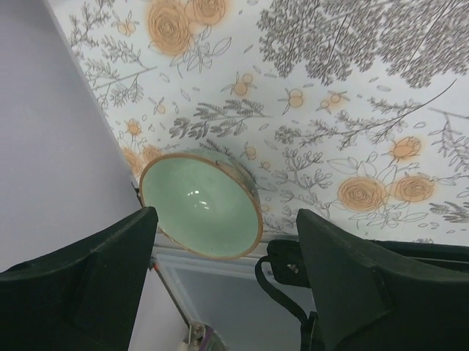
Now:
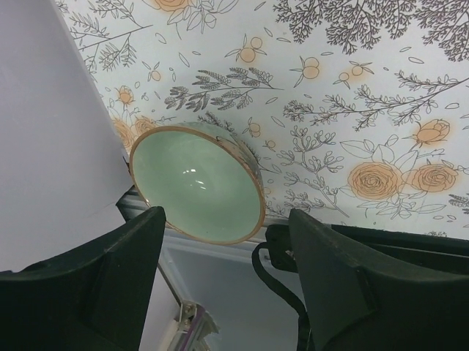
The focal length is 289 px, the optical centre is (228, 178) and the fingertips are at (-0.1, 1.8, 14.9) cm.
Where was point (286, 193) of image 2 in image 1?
[283, 209]
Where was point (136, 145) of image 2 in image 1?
[145, 171]
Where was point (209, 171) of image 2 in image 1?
[210, 192]
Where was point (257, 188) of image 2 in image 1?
[254, 205]
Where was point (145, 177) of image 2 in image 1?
[153, 200]
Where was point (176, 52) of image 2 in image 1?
[179, 89]
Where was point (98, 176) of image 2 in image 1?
[109, 202]
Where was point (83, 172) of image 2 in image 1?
[95, 199]
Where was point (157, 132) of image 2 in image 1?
[163, 159]
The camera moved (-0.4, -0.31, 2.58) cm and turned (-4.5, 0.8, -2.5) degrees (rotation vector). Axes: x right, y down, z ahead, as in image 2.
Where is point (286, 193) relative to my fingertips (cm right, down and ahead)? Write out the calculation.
Same point in image 1: (283, 209)
Lens distortion: small
With the camera's turn undone = (283, 209) rotated by (4.5, -0.8, 2.5) degrees = (278, 188)
Parallax in x = 278 - 286 = -8 px, too small to triangulate
Depth ~ 27.9 cm
Right of the camera = (x - centre x) * depth / focal length = (286 - 228) * 27.9 / 289 = 5.6 cm
Down from the camera = (y - centre y) * depth / focal length = (193 - 178) * 27.9 / 289 = 1.4 cm
From the fingertips = (right, down, depth) - fingertips = (5.6, 1.4, 27.9) - (-0.1, 1.8, 14.9) = (5.7, -0.4, 13.0) cm
Is that point where the fingertips would close? no
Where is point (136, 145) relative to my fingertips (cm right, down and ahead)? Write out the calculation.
Same point in image 1: (145, 171)
Lens distortion: small
With the camera's turn undone = (145, 171) rotated by (4.5, -0.8, 2.5) degrees = (141, 144)
Parallax in x = 141 - 136 = 5 px, too small to triangulate
Depth ~ 22.7 cm
Right of the camera = (x - centre x) * depth / focal length = (136 - 228) * 22.7 / 289 = -7.2 cm
Down from the camera = (y - centre y) * depth / focal length = (145 - 178) * 22.7 / 289 = -2.6 cm
From the fingertips = (right, down, depth) - fingertips = (-7.2, -2.6, 22.7) - (-0.1, 1.8, 14.9) = (-7.1, -4.4, 7.8) cm
Is that point where the fingertips would close? no
